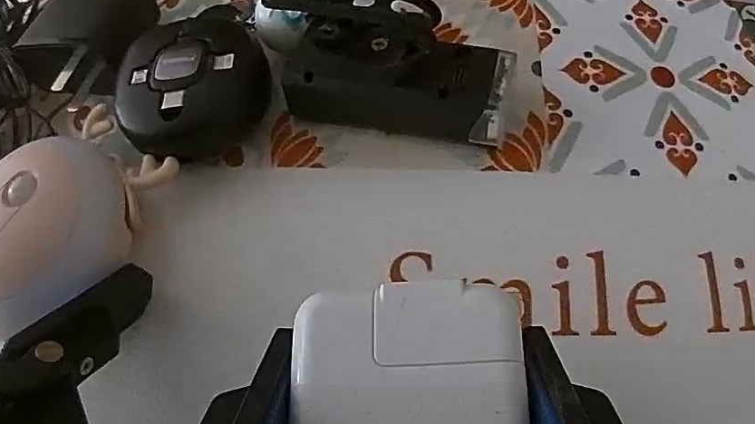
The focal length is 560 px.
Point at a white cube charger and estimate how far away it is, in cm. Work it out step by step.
Location: (408, 380)
Edge pixels: (290, 404), (527, 392)
Size in the image = sqrt((527 - 290)^2 + (404 - 392)^2) = 237 px
True size ≈ 4.0 cm
Distance from the camera = focal length * true size / size in the image = 560 * 4.0 / 237 = 9.5 cm
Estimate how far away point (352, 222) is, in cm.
16.3
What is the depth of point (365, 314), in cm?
9.8
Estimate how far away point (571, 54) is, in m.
0.189
